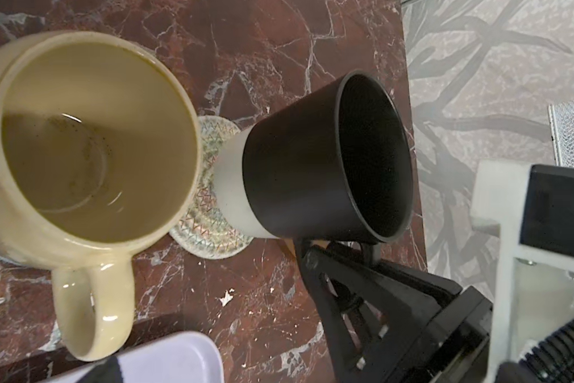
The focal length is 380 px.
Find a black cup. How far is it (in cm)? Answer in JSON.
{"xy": [313, 175], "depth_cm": 18.9}
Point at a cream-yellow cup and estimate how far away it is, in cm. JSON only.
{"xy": [67, 147], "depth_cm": 22.3}
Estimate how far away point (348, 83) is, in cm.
21.3
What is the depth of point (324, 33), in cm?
46.3
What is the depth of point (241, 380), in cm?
31.1
